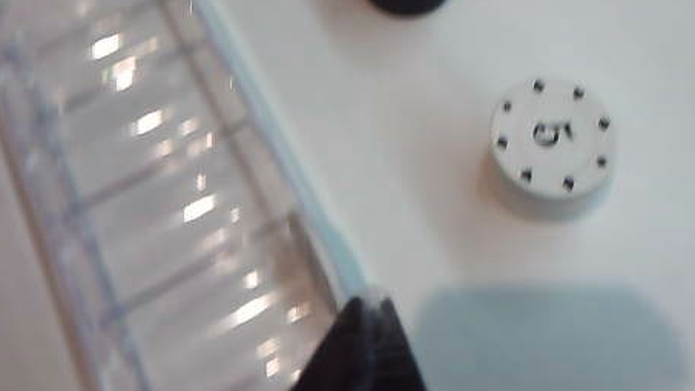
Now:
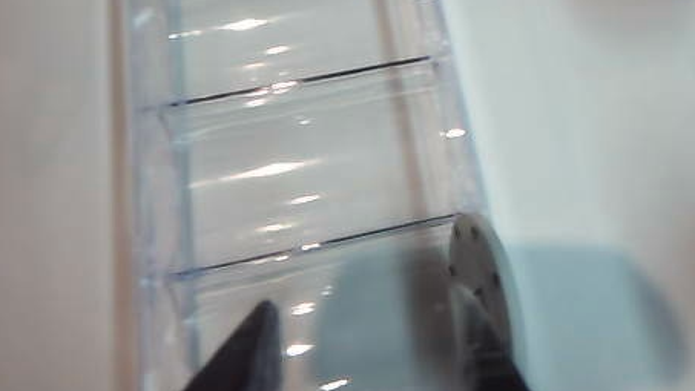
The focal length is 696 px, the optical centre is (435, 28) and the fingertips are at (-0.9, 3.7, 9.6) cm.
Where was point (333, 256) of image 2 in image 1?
[217, 269]
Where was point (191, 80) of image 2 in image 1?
[81, 191]
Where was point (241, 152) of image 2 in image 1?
[132, 227]
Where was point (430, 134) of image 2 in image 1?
[264, 169]
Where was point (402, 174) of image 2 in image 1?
[252, 201]
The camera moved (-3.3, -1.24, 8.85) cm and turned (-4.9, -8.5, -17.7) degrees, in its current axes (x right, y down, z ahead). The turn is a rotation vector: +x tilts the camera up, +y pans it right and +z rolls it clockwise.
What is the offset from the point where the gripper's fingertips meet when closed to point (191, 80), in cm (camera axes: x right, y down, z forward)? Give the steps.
In image 1: (81, 191)
Lens distortion: small
Corrected for the turn = (81, 191) rotated by (4.9, 8.5, 17.7) degrees = (183, 31)
Shift in y = 31 - 80 = -49 px
Pixels from centre = 31 - 28 = 3 px
Depth = (focal length · move down - pixels from centre · move ahead) / shift = (696 · (-1.24) - 3 · 8.85) / (-49) = (-863.04 - 26.55) / (-49) = -889.59 / (-49) = 18.2 cm
Right of the camera = (x - centre x) · depth / focal length = (191 - 435) · 18.2 / 696 = -6.4 cm
Down from the camera = (y - centre y) · depth / focal length = (80 - 28) · 18.2 / 696 = 1.4 cm
From the fingertips = (right, down, depth) - fingertips = (-6.4, 1.4, 18.2) - (-0.9, 3.7, 9.6) = (-5.5, -2.3, 8.6) cm
Between the fingers? no
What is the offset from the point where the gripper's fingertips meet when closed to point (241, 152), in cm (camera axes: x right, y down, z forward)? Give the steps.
In image 1: (132, 227)
Lens distortion: small
Corrected for the turn = (132, 227) rotated by (4.9, 8.5, 17.7) degrees = (217, 77)
Shift in y = 77 - 152 = -75 px
Pixels from centre = 77 - 28 = 49 px
Depth = (focal length · move down - pixels from centre · move ahead) / shift = (696 · (-1.24) - 49 · 8.85) / (-75) = (-863.04 - 433.65) / (-75) = -1296.69 / (-75) = 17.3 cm
Right of the camera = (x - centre x) · depth / focal length = (241 - 435) · 17.3 / 696 = -4.8 cm
Down from the camera = (y - centre y) · depth / focal length = (152 - 28) · 17.3 / 696 = 3.1 cm
From the fingertips = (right, down, depth) - fingertips = (-4.8, 3.1, 17.3) - (-0.9, 3.7, 9.6) = (-3.9, -0.6, 7.7) cm
Between the fingers? no
